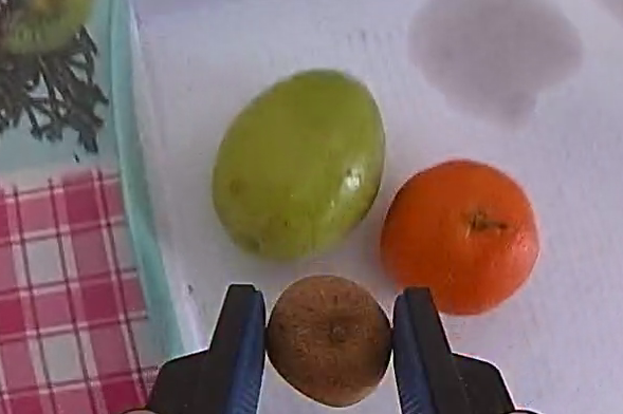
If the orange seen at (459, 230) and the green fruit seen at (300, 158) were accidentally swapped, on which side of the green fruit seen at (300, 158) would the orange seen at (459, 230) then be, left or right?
Left.
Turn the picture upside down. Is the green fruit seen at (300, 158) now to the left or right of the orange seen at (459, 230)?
Right.
